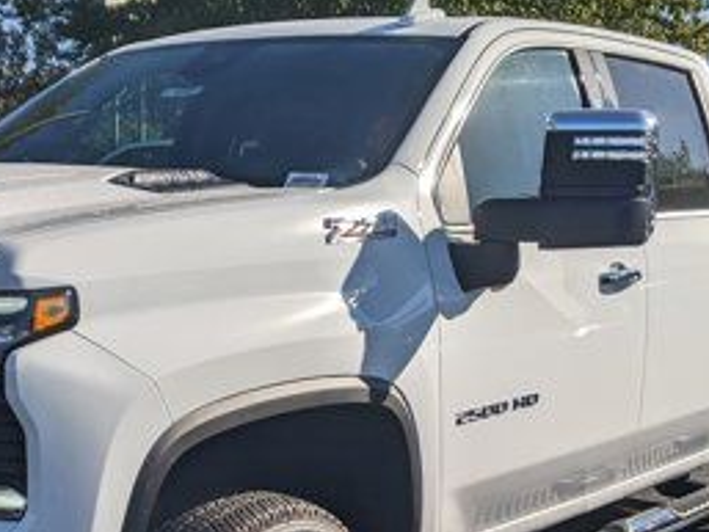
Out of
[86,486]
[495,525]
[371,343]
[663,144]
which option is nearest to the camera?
[86,486]

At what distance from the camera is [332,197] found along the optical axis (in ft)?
10.6

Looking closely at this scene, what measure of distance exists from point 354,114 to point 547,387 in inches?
35.7

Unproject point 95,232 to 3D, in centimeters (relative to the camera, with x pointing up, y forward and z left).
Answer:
(7, 265, 51)

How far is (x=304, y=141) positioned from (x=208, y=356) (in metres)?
1.10

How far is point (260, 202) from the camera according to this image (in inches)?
121

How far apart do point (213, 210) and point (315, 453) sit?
624 mm

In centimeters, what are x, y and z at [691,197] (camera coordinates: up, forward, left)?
(22, 490, -114)

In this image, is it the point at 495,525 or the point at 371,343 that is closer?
the point at 371,343

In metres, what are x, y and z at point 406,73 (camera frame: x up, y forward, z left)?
(0.52, 3.82, -0.13)

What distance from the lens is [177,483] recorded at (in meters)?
2.86

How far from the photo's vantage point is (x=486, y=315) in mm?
3550

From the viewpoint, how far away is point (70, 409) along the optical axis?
8.03 feet

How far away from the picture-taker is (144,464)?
2.58 m

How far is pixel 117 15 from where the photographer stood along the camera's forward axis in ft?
80.1

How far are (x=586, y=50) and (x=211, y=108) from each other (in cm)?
126

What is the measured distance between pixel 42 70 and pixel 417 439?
34673 millimetres

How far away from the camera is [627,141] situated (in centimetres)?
339

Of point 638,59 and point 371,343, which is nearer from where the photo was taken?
point 371,343

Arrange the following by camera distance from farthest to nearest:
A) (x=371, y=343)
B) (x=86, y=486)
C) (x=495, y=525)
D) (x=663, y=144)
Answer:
(x=663, y=144)
(x=495, y=525)
(x=371, y=343)
(x=86, y=486)

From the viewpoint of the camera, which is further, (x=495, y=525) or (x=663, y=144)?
(x=663, y=144)

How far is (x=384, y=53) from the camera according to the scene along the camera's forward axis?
13.0 feet

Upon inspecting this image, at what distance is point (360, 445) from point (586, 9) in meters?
20.3
